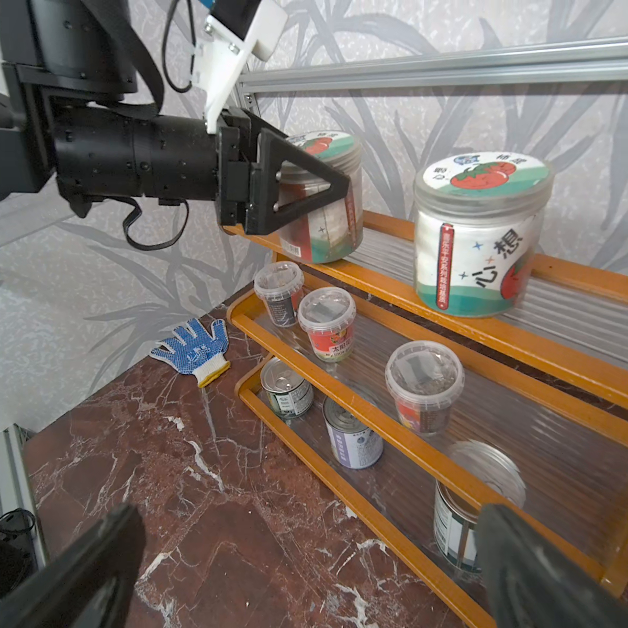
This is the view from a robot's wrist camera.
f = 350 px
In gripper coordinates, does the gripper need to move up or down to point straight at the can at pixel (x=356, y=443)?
The gripper should go down.
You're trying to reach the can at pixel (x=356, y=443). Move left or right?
Right, I think.
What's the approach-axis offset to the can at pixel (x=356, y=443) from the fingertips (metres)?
0.271 m forward.
